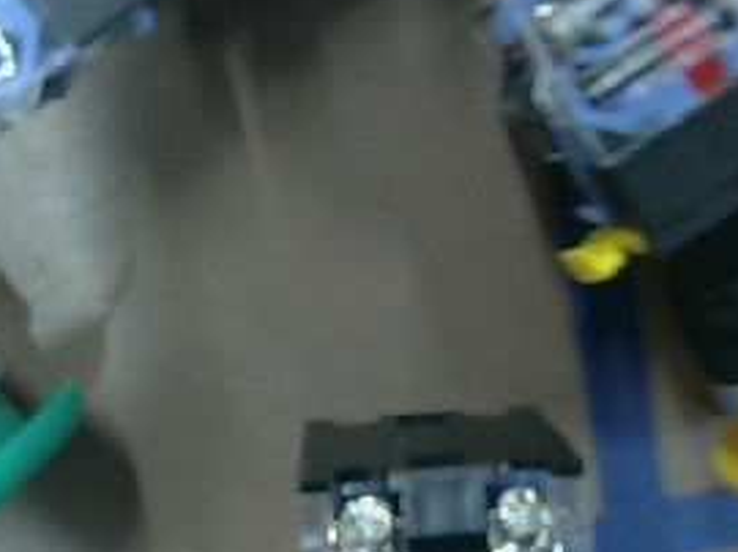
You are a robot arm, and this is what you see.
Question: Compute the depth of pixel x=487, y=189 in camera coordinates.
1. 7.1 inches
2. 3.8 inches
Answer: 1.

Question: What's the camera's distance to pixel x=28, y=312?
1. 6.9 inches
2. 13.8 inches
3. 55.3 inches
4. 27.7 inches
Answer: 1.

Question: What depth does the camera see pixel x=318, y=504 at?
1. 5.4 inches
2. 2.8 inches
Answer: 1.

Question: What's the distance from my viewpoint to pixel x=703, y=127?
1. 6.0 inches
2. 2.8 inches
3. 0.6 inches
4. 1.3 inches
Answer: 1.

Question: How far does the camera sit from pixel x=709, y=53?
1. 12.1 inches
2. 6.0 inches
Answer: 2.

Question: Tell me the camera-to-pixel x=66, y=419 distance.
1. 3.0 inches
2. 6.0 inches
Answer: 2.

